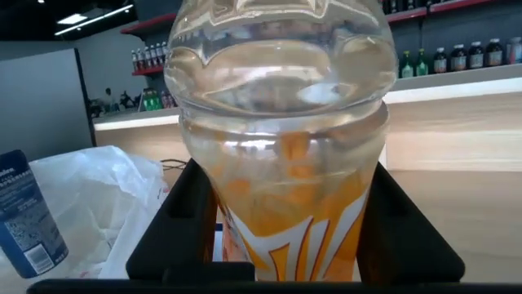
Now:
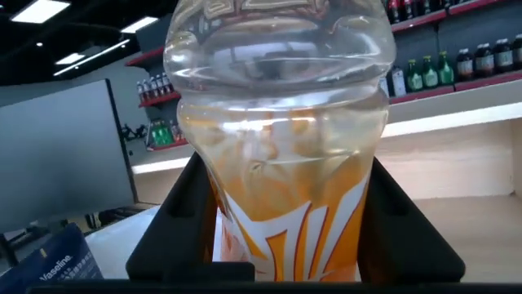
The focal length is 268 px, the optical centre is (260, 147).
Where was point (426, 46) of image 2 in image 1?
[410, 40]
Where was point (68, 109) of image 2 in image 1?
[41, 71]
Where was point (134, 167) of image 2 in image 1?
[94, 126]
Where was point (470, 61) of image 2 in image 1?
[444, 60]
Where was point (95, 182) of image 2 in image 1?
[63, 136]
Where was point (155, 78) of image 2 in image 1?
[149, 48]
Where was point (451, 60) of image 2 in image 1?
[429, 57]
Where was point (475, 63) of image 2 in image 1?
[449, 62]
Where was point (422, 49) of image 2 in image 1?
[405, 43]
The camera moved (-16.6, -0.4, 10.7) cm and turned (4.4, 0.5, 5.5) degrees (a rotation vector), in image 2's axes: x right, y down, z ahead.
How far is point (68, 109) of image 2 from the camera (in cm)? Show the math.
Same point in image 1: (41, 71)
Lens distortion: small
Corrected for the turn = (41, 71) rotated by (-4.4, -0.5, -5.5) degrees = (35, 113)
Disparity in x = 35 − 68 = -33 px
Pixels from centre = 35 − 260 = -225 px
Depth = (focal length × move right − pixels from centre × move ahead) ÷ disparity = (268 × (-16.6) − (-225) × 10.7) ÷ (-33) = (-4448.8 − (-2407.5)) ÷ (-33) = -2041.3 ÷ (-33) = 61.9 cm
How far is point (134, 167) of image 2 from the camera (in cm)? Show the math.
Same point in image 1: (94, 126)
Lens distortion: small
Corrected for the turn = (94, 126) rotated by (-4.4, -0.5, -5.5) degrees = (91, 163)
Disparity in x = 91 − 134 = -43 px
Pixels from centre = 91 − 260 = -169 px
Depth = (focal length × move right − pixels from centre × move ahead) ÷ disparity = (268 × (-16.6) − (-169) × 10.7) ÷ (-43) = (-4448.8 − (-1808.3)) ÷ (-43) = -2640.5 ÷ (-43) = 61.4 cm
